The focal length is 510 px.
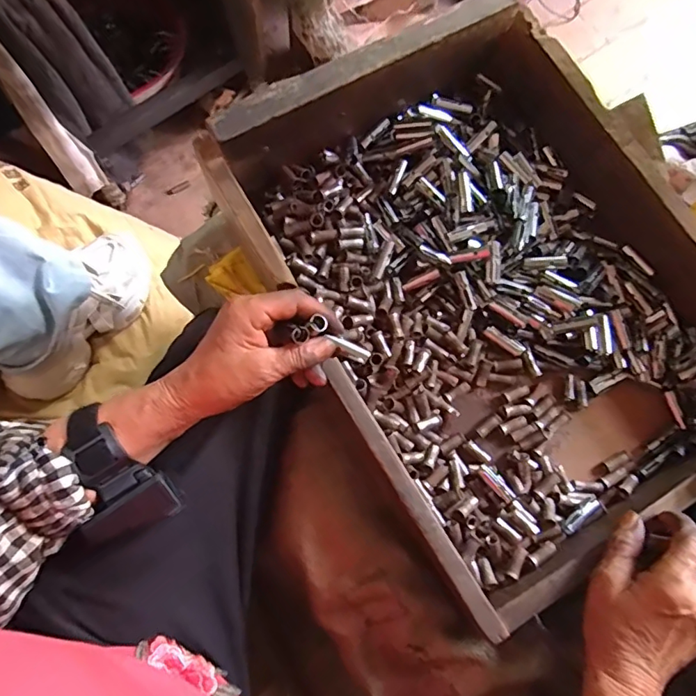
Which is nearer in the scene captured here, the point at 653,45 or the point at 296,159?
the point at 296,159

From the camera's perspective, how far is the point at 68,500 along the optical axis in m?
0.337

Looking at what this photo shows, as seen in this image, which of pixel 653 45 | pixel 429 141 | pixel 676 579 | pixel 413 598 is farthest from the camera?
pixel 653 45

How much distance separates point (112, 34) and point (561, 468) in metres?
1.112

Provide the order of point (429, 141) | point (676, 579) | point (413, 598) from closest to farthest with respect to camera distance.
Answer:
point (676, 579)
point (413, 598)
point (429, 141)

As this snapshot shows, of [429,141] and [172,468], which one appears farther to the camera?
[429,141]

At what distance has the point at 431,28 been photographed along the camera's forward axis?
42.6 centimetres

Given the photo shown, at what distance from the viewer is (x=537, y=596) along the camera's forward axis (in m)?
0.386

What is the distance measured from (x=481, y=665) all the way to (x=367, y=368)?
253mm

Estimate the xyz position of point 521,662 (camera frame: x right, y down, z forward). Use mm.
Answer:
(135, 245, 395)

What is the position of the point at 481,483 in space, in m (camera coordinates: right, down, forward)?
(0.118, 0.120, 0.450)

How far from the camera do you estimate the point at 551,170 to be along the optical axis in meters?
0.487

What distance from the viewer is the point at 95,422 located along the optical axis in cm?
35.6

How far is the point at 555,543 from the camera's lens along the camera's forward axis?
1.397 ft

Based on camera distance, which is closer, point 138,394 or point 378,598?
point 138,394

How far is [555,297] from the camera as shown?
45.3 centimetres

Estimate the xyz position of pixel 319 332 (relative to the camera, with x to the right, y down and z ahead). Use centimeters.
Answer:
(-2.0, -1.1, 36.8)

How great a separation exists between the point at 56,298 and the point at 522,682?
1.956 ft

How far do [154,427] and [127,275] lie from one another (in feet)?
1.297

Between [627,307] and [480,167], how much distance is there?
18.8 cm

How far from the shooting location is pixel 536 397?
18.36 inches

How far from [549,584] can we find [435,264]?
27.9cm

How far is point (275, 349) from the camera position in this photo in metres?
0.361
